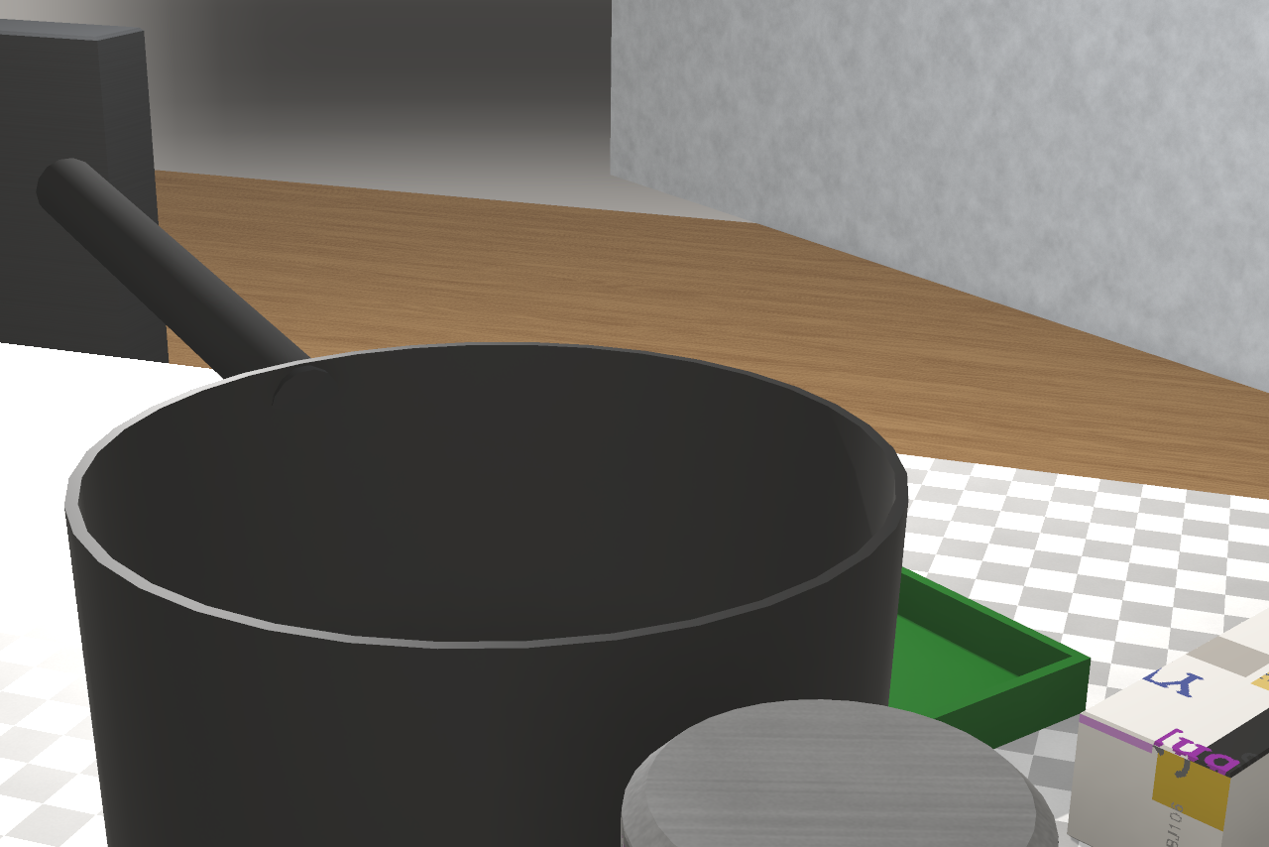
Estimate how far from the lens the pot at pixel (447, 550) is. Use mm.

550 mm

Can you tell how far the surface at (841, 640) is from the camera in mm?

391 mm

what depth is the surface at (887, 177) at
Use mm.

4770 mm

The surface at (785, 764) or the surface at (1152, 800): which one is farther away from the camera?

the surface at (1152, 800)

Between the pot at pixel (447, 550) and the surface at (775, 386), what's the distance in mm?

118 mm

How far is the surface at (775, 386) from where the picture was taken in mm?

502 mm

